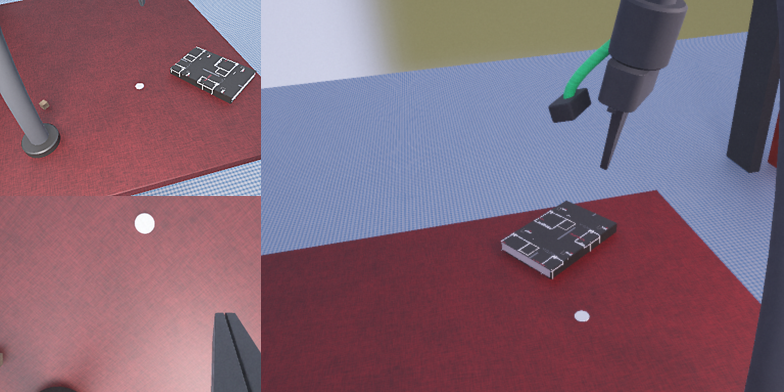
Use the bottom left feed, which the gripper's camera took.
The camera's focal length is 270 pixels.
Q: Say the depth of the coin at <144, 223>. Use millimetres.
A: Looks like 327 mm.
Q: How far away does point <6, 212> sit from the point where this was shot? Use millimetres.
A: It's 341 mm away.
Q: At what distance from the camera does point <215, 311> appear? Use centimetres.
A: Looks like 35.5 cm.
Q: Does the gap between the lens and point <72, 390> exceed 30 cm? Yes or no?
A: Yes
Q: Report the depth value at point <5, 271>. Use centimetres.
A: Depth: 36.4 cm.
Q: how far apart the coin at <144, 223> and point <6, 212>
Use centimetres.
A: Roughly 16.2 cm.
